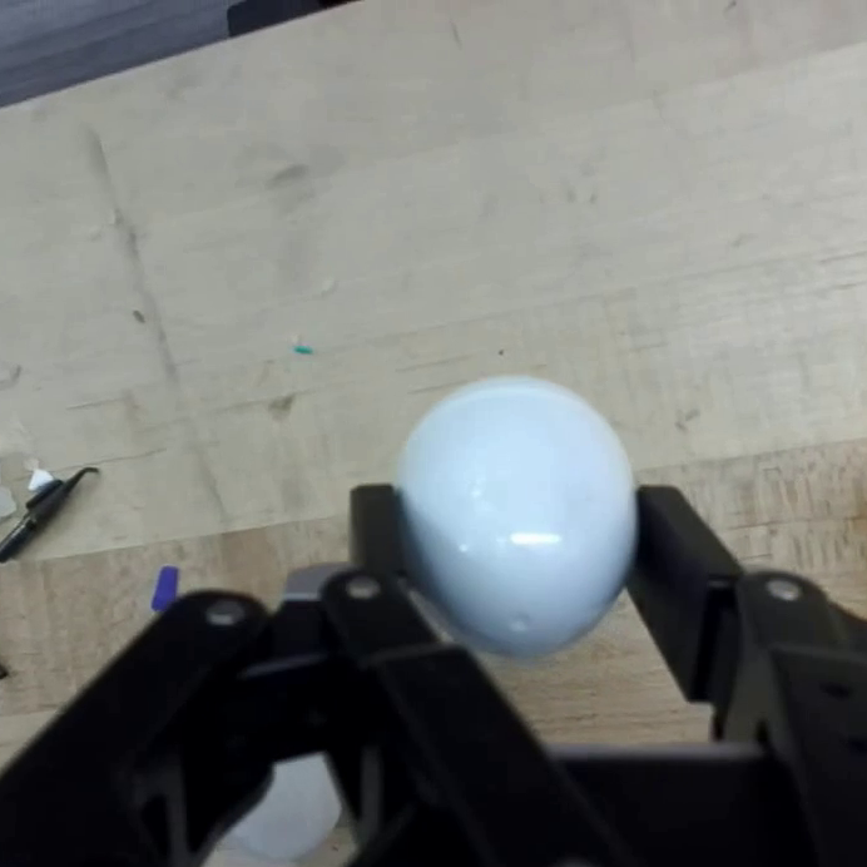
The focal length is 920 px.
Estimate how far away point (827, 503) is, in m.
0.224
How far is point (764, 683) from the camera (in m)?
0.104
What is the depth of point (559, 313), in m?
0.238
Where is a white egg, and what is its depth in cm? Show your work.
Pixel: (523, 513)
Opposite edges: (494, 377), (546, 653)
Apparent size = √((546 − 494)² + (653 − 377)²) = 281 px
Actual size ≈ 5.0 cm
Distance from the camera = focal length × actual size ÷ apparent size = 920 × 5.0 ÷ 281 = 16.4 cm
